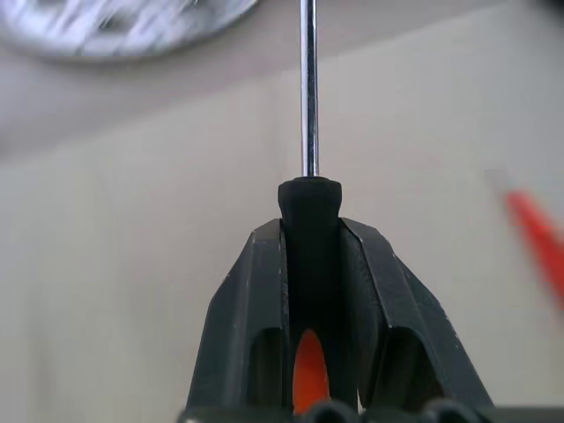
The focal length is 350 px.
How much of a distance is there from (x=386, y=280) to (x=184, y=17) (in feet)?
0.788

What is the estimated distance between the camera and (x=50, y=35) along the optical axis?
227 millimetres

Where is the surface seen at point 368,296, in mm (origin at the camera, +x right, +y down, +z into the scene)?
(16, 16, 65)

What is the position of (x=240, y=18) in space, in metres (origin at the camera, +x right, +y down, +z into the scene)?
(-0.029, -0.135, 0.241)

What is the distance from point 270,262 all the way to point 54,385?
0.360ft

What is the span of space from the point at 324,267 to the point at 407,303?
2.5cm

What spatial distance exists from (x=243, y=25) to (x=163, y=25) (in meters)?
0.054

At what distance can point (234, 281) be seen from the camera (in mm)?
72

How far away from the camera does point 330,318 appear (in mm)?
83

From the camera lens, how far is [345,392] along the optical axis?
0.081 metres

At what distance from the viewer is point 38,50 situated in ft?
0.746

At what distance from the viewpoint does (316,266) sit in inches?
3.34

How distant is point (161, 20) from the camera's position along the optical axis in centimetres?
23.4

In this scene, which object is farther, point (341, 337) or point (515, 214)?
point (515, 214)

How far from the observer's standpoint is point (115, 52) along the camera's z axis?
218 millimetres

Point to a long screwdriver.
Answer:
(307, 88)

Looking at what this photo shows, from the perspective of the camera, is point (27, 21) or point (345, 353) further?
point (27, 21)
